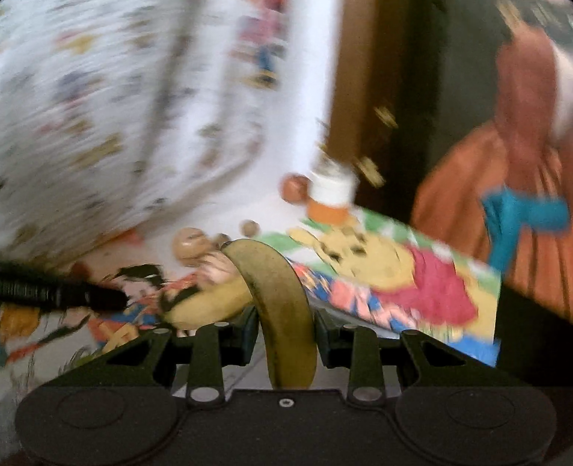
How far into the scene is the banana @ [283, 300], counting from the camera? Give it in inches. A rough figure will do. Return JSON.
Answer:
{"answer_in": 5}
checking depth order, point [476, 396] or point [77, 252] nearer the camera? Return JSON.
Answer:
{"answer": "point [476, 396]"}
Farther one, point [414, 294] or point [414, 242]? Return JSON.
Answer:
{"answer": "point [414, 242]"}
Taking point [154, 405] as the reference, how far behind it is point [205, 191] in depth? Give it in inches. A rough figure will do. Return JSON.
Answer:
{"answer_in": 17}
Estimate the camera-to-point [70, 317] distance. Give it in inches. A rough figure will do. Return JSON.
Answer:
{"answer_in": 10}
